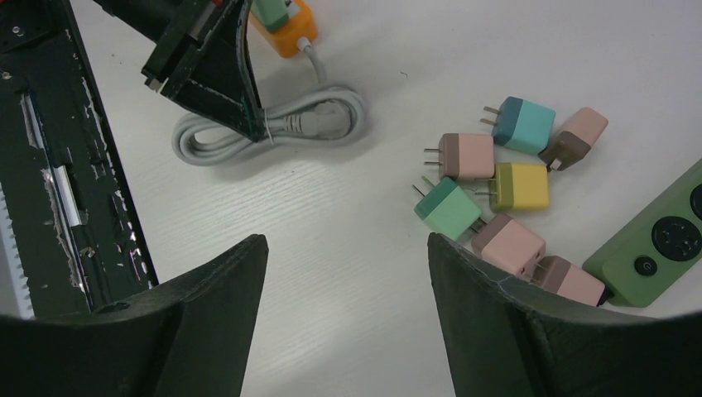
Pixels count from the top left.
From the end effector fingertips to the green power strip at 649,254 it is 11 inches.
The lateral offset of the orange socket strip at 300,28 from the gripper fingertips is 2 inches to the left.
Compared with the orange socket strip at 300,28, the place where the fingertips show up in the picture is lower.
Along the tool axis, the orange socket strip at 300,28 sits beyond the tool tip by 11 inches.
